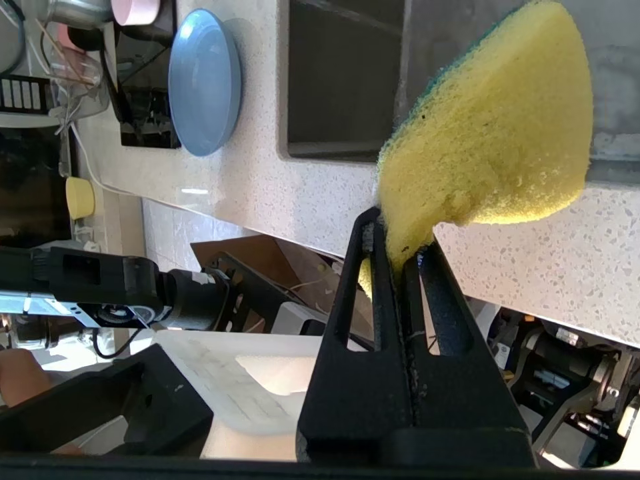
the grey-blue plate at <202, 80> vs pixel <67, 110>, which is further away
Pixel <67, 110>.
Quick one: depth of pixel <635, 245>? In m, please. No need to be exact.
0.25 m.
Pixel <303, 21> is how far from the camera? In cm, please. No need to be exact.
54 cm.
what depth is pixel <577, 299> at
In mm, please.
283 mm.
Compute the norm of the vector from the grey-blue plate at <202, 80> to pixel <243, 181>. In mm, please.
174 mm.
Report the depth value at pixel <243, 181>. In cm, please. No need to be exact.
61 cm.
